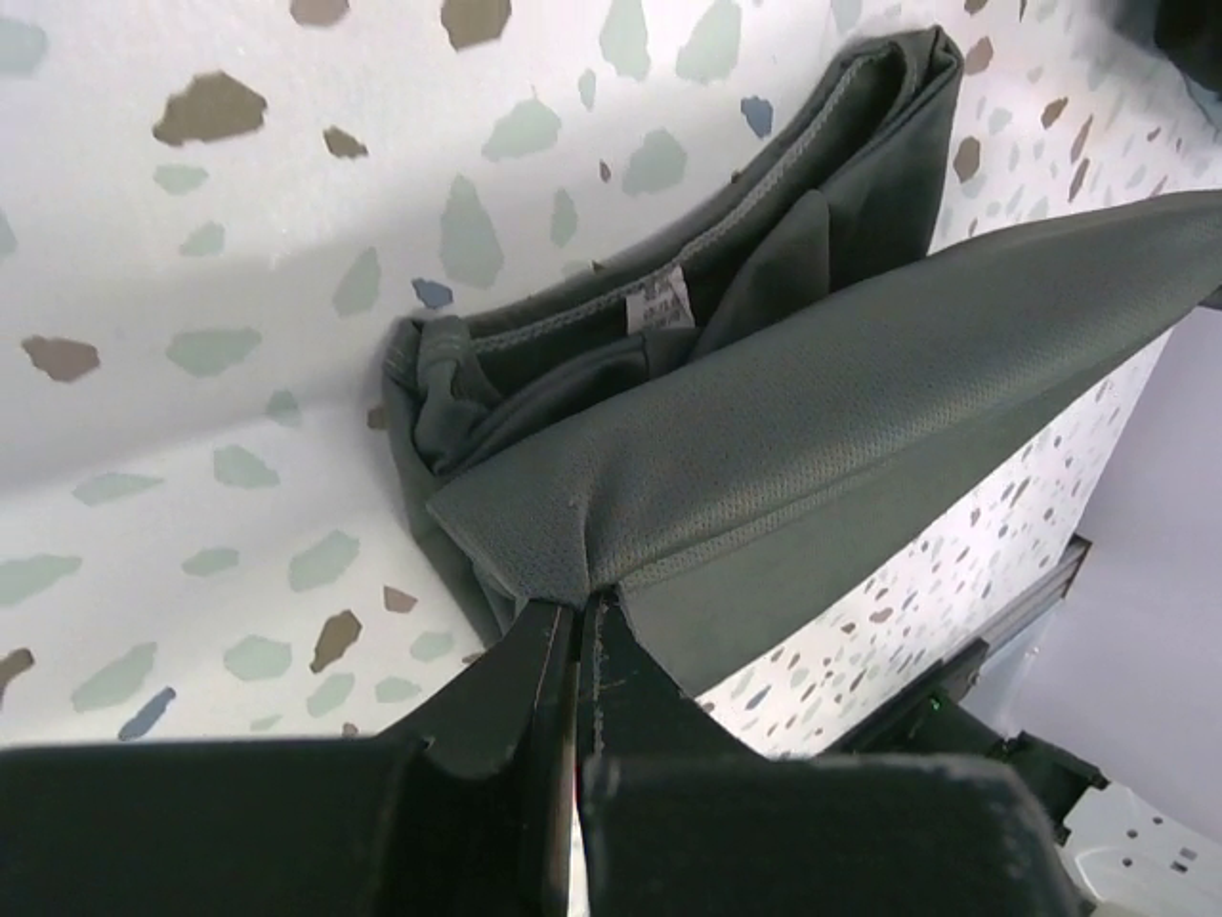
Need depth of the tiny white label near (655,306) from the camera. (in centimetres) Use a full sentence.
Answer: The range from the camera to the tiny white label near (655,306) is 21.4 cm.
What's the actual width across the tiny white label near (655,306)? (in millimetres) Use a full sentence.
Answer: To fit around the tiny white label near (655,306), the fingers should spread 14 mm.
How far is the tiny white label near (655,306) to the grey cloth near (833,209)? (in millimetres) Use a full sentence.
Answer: The real-world distance between the tiny white label near (655,306) and the grey cloth near (833,209) is approximately 65 mm.
